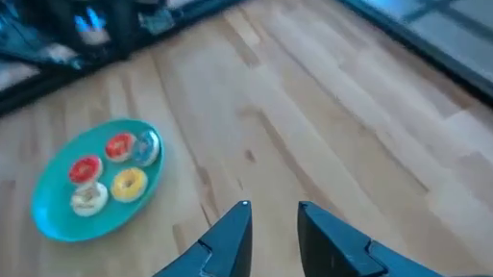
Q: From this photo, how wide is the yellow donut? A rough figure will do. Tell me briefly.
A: 48 mm, roughly.
